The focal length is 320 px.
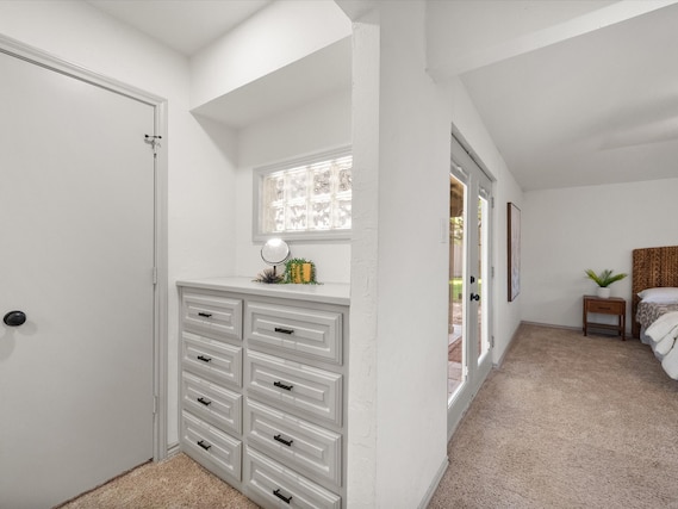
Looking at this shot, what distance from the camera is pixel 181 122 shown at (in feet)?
6.79

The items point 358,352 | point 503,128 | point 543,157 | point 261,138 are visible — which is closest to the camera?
point 358,352

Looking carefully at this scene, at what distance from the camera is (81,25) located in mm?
1644

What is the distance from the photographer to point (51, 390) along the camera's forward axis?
1.56 m

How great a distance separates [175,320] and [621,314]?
5.43 meters

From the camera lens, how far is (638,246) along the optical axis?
15.0ft

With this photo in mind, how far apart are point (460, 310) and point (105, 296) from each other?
7.17 feet

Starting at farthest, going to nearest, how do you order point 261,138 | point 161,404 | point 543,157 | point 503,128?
point 543,157
point 503,128
point 261,138
point 161,404

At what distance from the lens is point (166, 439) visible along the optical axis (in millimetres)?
1943

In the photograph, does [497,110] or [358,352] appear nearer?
[358,352]

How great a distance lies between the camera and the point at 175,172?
2028 mm

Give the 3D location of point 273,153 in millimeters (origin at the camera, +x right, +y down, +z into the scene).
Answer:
(-451, -700, 2212)

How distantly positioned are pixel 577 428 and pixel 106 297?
3.08 meters

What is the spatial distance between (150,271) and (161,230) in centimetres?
25

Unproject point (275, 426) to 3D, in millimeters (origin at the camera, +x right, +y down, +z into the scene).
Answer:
(-296, 806, 1503)

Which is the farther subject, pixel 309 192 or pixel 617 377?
pixel 617 377

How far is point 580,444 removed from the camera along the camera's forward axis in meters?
1.99

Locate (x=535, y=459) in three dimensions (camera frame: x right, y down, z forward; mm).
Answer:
(1149, 1197, 1848)

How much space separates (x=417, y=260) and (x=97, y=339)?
5.59ft

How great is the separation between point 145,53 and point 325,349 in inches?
78.7

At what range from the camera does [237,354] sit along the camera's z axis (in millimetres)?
1657

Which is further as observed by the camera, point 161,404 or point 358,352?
point 161,404

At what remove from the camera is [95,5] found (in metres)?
1.67
